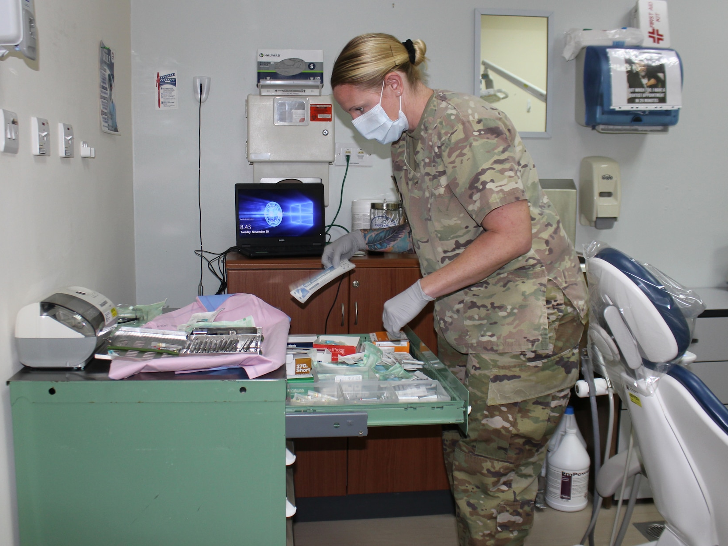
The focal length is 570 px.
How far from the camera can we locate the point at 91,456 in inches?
45.9

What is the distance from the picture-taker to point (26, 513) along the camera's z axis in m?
1.17

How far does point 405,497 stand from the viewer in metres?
2.25

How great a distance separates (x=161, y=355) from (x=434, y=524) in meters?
1.45

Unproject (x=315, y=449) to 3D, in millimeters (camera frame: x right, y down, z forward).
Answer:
(-182, 663, 2153)

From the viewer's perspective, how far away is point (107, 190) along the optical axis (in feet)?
6.59

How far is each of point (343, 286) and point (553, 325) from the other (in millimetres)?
915

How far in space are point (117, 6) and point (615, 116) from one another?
6.77 ft

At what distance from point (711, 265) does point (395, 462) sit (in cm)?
185

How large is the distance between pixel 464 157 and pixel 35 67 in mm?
1038

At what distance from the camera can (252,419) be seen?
1.18 meters

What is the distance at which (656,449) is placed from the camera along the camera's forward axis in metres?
1.12

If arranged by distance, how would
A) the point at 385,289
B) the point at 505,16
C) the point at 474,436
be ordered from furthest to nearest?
the point at 505,16, the point at 385,289, the point at 474,436

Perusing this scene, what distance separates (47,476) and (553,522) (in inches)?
71.3

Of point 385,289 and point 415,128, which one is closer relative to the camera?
point 415,128

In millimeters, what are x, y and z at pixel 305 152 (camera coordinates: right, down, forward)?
(-256, -527, 2488)

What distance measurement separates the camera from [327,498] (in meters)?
2.23

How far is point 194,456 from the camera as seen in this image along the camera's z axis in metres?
1.18

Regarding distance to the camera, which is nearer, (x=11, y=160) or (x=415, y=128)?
(x=11, y=160)

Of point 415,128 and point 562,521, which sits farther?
point 562,521

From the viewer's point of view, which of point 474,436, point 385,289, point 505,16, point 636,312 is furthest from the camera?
point 505,16

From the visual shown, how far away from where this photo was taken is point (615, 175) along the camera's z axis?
8.45ft

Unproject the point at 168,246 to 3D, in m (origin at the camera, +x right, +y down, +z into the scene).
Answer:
(-0.86, -0.12, 2.50)
